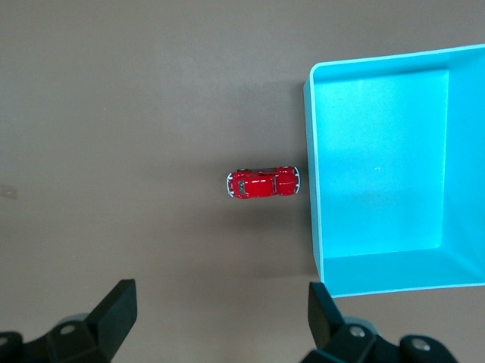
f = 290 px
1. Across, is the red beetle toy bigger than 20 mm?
yes
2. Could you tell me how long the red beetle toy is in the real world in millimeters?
113
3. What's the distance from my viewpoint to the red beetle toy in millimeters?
440
